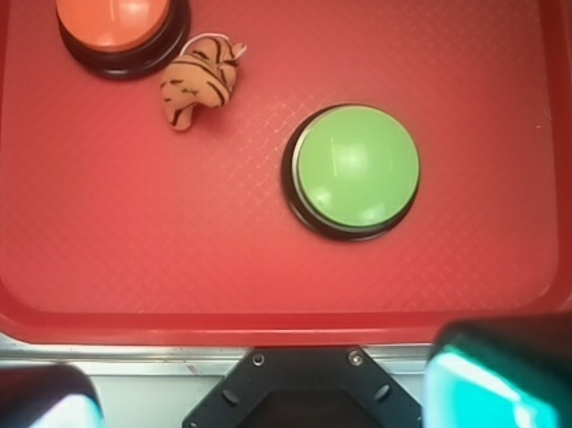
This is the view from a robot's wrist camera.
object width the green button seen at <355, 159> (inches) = 2.9
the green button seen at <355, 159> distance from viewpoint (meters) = 0.252
